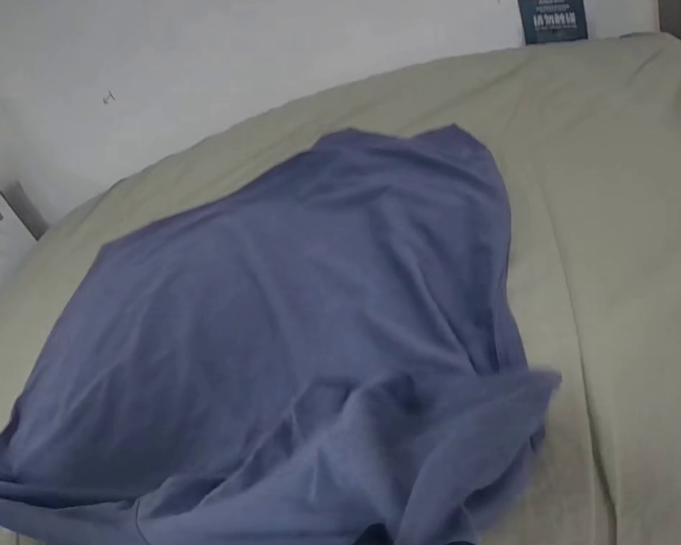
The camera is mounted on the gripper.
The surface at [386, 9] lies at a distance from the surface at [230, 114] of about 527 mm.
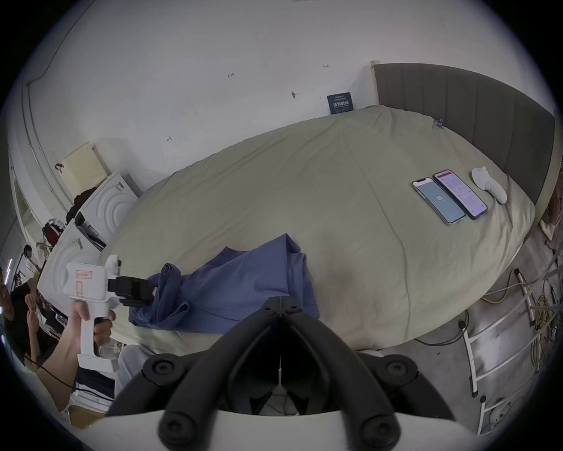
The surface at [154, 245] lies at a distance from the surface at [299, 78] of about 1228 mm.
